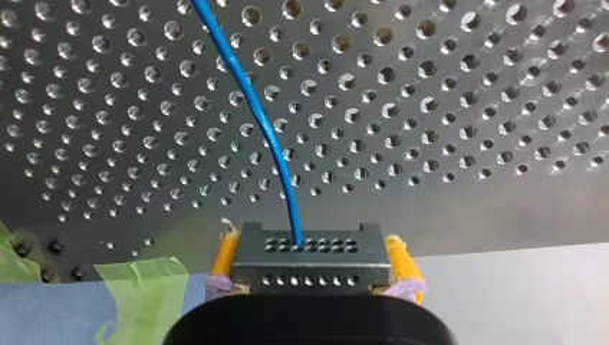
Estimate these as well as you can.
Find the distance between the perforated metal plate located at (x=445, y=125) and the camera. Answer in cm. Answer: 23.5 cm.
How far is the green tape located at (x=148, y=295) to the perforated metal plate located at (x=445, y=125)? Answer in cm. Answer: 25.9 cm.
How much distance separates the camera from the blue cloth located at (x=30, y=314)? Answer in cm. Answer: 47.8 cm.
